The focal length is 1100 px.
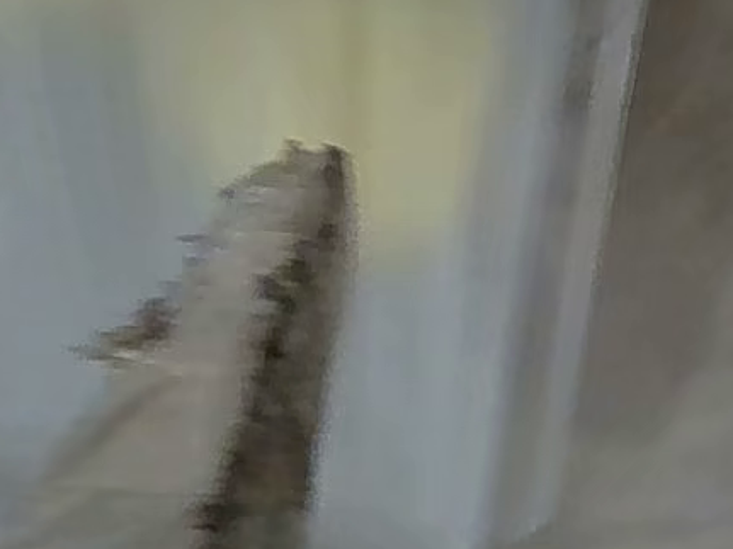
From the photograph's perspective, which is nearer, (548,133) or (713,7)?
(713,7)

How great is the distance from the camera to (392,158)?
0.254 m

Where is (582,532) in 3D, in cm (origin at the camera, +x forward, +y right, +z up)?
(31.1, 6.2, -7.5)

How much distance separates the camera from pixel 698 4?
202 mm

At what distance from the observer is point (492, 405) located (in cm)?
29.1

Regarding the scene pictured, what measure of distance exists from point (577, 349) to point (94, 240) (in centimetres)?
13.1

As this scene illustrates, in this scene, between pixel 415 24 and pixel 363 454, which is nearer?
pixel 415 24

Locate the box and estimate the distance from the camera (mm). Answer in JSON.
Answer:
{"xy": [529, 155], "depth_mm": 239}

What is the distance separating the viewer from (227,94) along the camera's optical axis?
0.855 ft

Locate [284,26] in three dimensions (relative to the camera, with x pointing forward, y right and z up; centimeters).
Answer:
(24.4, -1.7, 5.4)

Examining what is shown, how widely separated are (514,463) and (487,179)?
92mm

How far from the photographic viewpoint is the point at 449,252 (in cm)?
26.4

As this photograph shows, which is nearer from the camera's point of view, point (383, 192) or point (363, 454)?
point (383, 192)

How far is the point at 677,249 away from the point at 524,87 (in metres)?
0.050

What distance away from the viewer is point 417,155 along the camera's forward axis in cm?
25.1

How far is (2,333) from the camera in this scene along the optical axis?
343mm

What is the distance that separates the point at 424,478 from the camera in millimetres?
319

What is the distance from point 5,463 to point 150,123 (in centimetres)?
16.3
